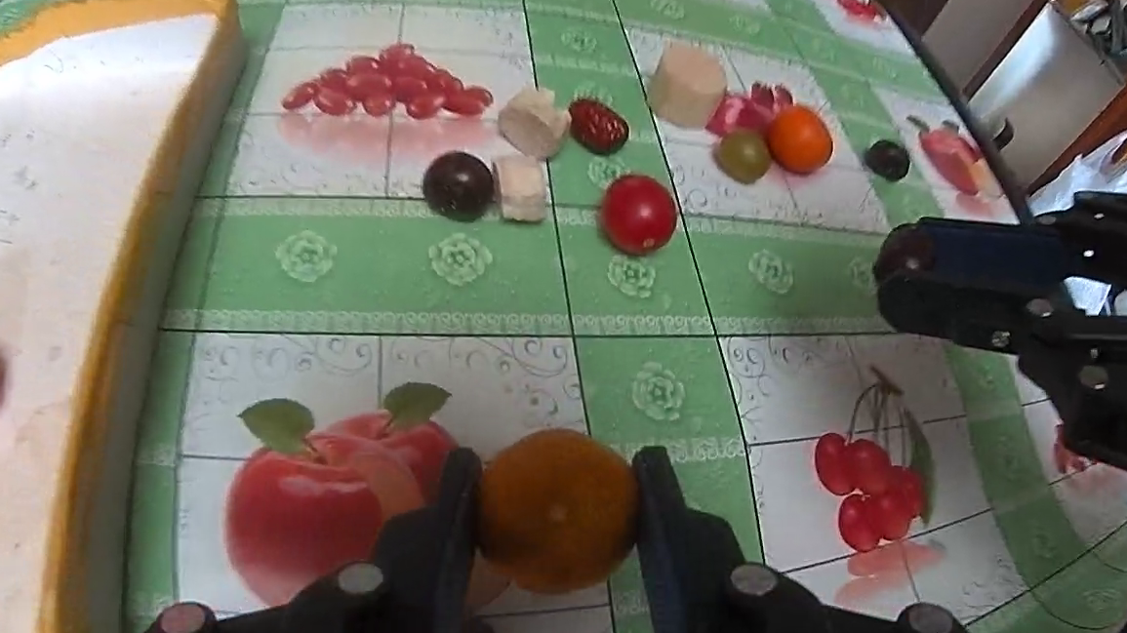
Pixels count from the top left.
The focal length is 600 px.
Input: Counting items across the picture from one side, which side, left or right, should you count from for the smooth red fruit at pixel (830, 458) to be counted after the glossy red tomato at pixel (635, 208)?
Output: left
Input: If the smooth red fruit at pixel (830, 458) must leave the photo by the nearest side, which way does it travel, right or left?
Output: right
